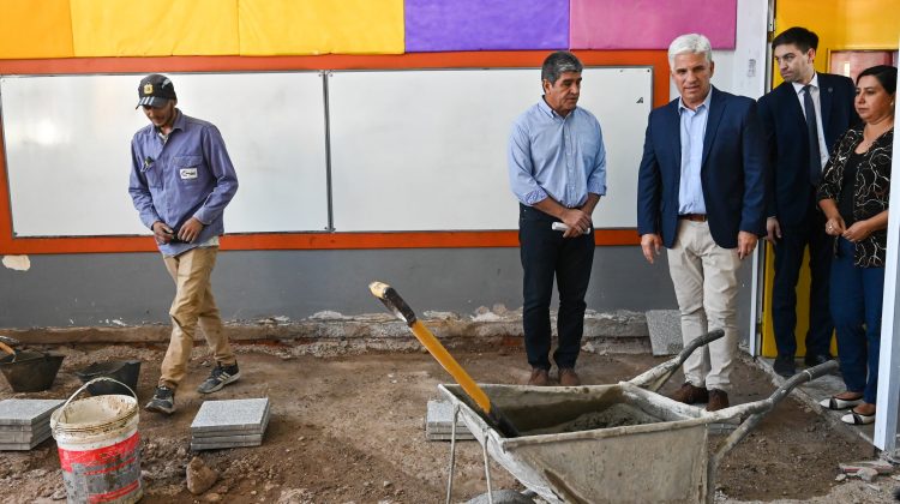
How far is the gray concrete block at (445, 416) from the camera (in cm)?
424.6
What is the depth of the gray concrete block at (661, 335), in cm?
565.6
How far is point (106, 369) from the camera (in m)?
4.70
